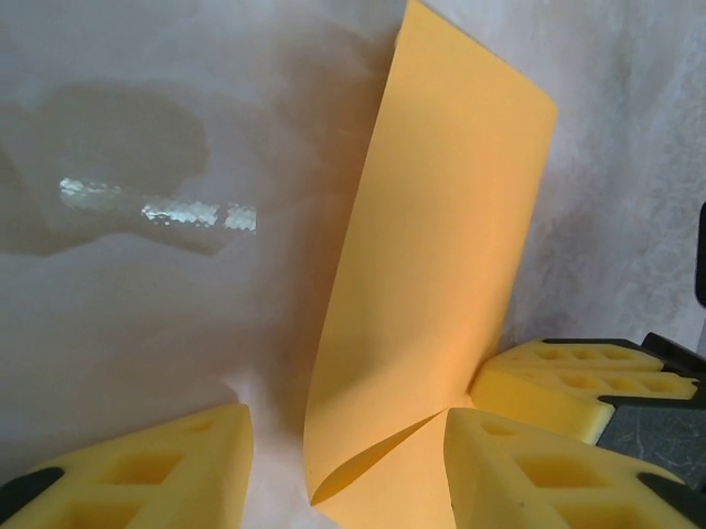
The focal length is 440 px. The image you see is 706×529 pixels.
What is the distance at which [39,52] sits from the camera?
60 mm

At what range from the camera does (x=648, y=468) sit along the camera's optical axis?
6.4 cm

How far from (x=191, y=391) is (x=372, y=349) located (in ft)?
0.153

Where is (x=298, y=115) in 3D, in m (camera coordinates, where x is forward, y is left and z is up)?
(0.089, 0.010, 0.031)

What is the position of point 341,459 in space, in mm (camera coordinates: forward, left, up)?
(115, 1, -51)

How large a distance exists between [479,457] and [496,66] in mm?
106

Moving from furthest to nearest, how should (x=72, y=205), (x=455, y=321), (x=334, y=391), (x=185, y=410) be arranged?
(x=455, y=321) → (x=334, y=391) → (x=185, y=410) → (x=72, y=205)

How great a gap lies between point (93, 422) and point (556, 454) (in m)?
0.079

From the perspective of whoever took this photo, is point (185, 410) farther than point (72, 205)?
Yes

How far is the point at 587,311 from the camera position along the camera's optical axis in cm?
22.2

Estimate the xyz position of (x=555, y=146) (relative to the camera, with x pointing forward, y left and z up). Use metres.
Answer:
(0.163, -0.079, 0.046)

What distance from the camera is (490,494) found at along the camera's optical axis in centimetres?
6.6

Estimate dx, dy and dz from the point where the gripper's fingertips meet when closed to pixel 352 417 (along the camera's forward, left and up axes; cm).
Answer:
(2.1, -0.1, -0.5)

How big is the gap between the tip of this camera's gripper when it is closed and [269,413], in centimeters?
2.0

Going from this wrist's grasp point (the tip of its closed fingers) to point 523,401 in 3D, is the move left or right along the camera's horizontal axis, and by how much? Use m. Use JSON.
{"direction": "right", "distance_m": 0.051}

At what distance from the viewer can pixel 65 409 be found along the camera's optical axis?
0.072 metres

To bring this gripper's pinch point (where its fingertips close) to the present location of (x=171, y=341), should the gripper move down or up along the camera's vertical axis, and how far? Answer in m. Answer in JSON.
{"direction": "up", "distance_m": 0.020}

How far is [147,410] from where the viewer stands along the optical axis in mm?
81

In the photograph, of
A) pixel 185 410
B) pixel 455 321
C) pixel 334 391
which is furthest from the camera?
pixel 455 321

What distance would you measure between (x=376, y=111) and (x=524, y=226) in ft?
0.248

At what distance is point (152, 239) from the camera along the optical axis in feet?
0.248

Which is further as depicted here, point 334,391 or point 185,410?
point 334,391

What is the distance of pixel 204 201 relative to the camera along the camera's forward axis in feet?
0.263

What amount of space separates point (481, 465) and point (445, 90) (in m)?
0.087

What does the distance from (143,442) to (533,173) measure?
0.449ft

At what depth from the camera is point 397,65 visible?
0.100m

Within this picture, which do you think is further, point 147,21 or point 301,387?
point 301,387
